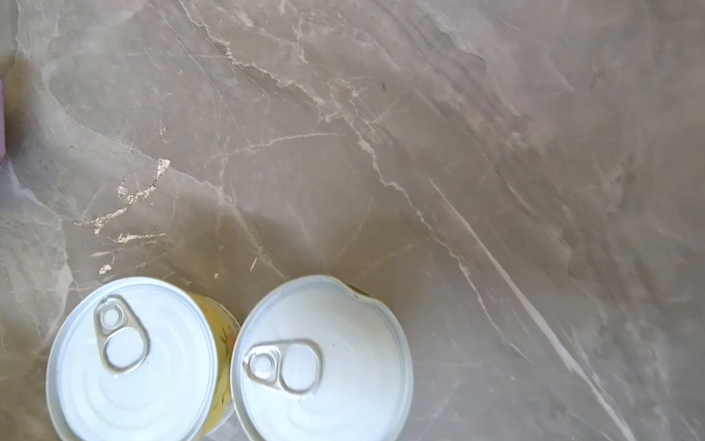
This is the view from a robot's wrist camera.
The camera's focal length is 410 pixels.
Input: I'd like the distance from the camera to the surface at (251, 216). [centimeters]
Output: about 24.8 centimeters
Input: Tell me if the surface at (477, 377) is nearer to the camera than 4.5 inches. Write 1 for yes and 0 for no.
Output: 0
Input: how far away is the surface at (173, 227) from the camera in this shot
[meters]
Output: about 0.244 meters
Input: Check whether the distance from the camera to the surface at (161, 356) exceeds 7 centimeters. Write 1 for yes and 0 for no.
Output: 1
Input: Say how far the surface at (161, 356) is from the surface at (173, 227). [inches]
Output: about 3.8 inches
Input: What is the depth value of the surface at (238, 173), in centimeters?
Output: about 25.5 centimeters
